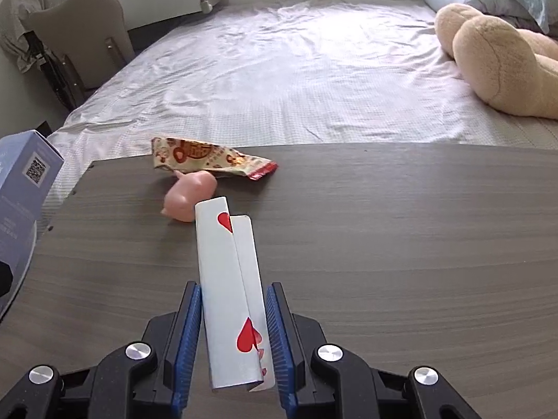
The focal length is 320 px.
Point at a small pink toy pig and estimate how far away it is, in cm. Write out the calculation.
Location: (194, 187)
Opposite edges: (179, 221), (198, 171)
Size in the image = sqrt((198 - 179)^2 + (221 - 171)^2) = 53 px
True size ≈ 4.4 cm
Distance from the camera = focal length * true size / size in the image = 320 * 4.4 / 53 = 26.6 cm
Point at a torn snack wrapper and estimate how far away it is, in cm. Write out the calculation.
Location: (174, 153)
Opposite edges: (151, 151), (277, 166)
Size in the image = sqrt((277 - 151)^2 + (166 - 151)^2) = 127 px
True size ≈ 11.8 cm
Distance from the camera = focal length * true size / size in the image = 320 * 11.8 / 127 = 29.7 cm
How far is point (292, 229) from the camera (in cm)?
24.3
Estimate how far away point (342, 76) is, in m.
0.620
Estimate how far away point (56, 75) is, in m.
1.315
